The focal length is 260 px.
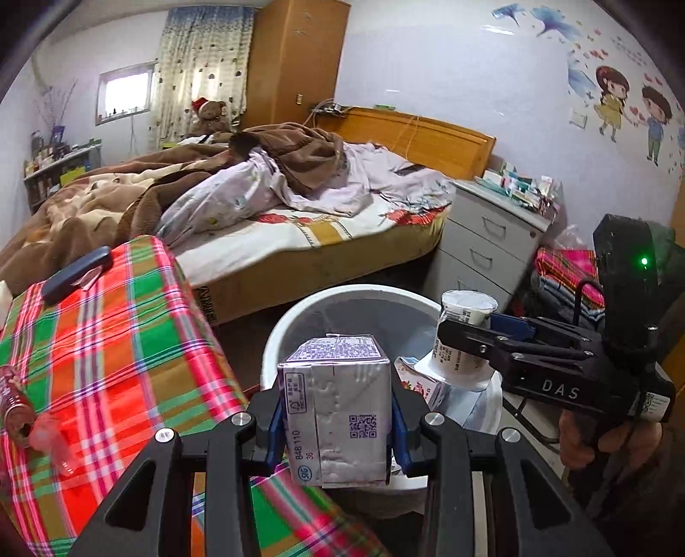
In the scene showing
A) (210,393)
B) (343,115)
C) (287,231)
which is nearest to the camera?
(210,393)

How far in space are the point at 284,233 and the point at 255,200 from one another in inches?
6.31

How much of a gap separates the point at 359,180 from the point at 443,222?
37.8 centimetres

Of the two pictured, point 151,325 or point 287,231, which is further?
point 287,231

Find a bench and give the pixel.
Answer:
[107,342]

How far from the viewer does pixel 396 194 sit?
1.030 metres

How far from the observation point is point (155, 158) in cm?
104.7

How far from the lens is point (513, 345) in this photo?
0.118 meters

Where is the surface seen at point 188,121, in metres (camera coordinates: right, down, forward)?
(-1.386, -1.648, 1.700)

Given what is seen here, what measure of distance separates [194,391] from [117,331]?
13.3 cm

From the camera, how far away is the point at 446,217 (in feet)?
3.115

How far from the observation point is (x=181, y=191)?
0.538 m

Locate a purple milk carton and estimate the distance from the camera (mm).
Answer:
[338, 411], 84 mm

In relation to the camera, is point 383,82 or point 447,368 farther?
point 383,82

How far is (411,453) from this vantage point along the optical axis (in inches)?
2.65

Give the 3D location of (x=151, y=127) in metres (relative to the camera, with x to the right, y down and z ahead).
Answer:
(-1.668, -1.538, 1.501)

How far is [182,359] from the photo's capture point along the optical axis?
0.688 feet

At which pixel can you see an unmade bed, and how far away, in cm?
(299, 231), 68.4 cm

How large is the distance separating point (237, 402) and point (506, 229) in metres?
0.954

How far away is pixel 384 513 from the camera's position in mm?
195
